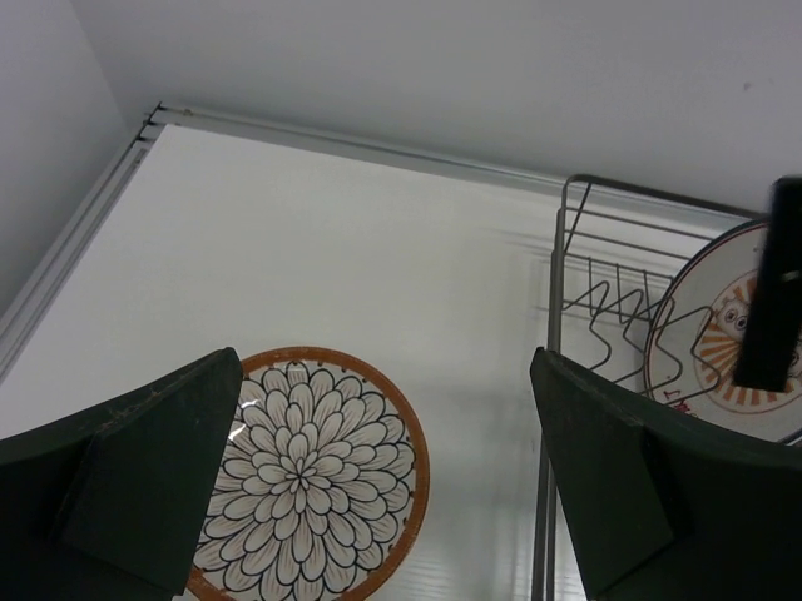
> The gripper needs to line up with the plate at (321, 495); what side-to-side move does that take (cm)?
Left 6.0 cm.
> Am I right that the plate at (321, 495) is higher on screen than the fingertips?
No.
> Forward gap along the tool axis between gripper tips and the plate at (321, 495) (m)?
0.050 m.
